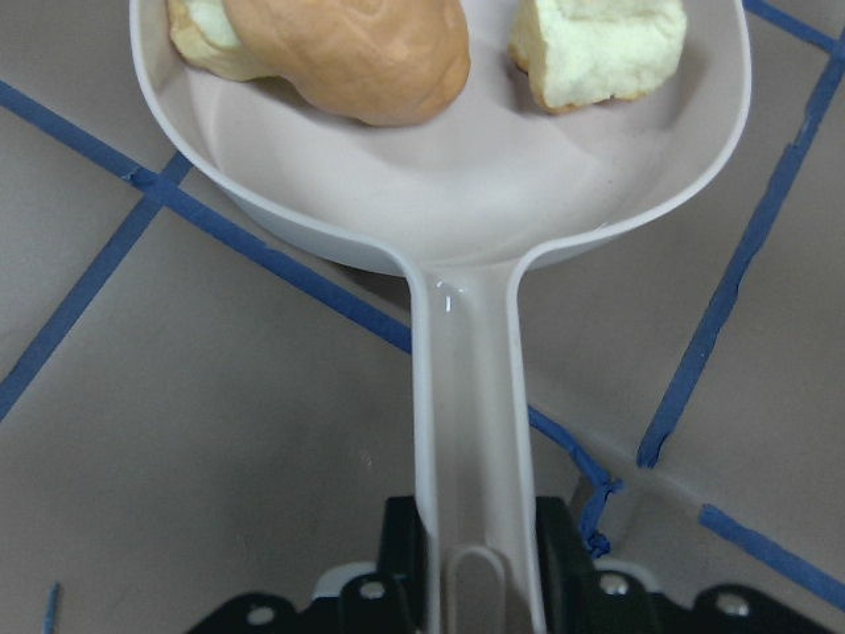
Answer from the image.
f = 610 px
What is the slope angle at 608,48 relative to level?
Around 35°.
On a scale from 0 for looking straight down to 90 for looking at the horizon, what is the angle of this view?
Around 13°.
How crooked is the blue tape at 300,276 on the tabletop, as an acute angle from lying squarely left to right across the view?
Around 31°.
